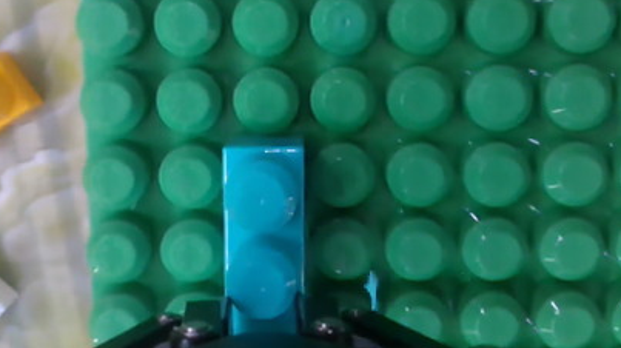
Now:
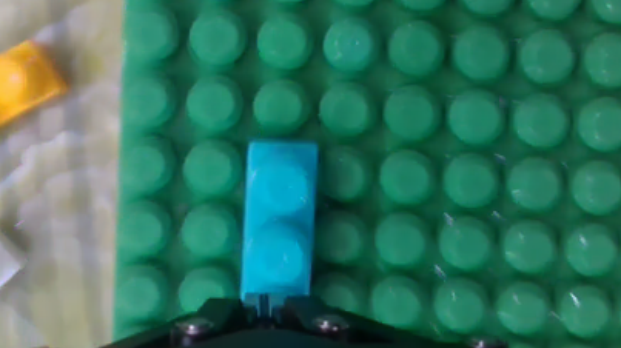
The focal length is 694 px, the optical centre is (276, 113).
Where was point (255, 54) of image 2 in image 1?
[231, 40]
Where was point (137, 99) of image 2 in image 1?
[98, 104]
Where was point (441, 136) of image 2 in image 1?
[457, 122]
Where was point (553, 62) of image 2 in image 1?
[589, 26]
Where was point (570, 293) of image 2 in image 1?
out of view
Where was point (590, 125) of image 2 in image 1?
out of view
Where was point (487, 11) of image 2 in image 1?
out of view
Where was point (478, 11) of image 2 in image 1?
out of view
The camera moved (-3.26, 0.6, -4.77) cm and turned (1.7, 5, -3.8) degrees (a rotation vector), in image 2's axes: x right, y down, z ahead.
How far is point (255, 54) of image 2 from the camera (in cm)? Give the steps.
In image 1: (231, 40)
Lens distortion: small
Corrected for the turn = (231, 40) rotated by (-1.7, -5, 3.8) degrees = (174, 55)
Disparity in x = 174 - 255 = -81 px
Pixels from centre = 174 - 276 = -102 px
Depth = (focal length * move right - pixels from centre * move ahead) / disparity = (694 * (-3.26) - (-102) * (-4.77)) / (-81) = (-2262.44 - 486.54) / (-81) = -2748.98 / (-81) = 33.9 cm
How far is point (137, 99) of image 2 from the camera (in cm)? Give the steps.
In image 1: (98, 104)
Lens distortion: small
Corrected for the turn = (98, 104) rotated by (-1.7, -5, 3.8) degrees = (32, 110)
Disparity in x = 32 - 137 = -105 px
Pixels from centre = 32 - 276 = -244 px
Depth = (focal length * move right - pixels from centre * move ahead) / disparity = (694 * (-3.26) - (-244) * (-4.77)) / (-105) = (-2262.44 - 1163.88) / (-105) = -3426.32 / (-105) = 32.6 cm
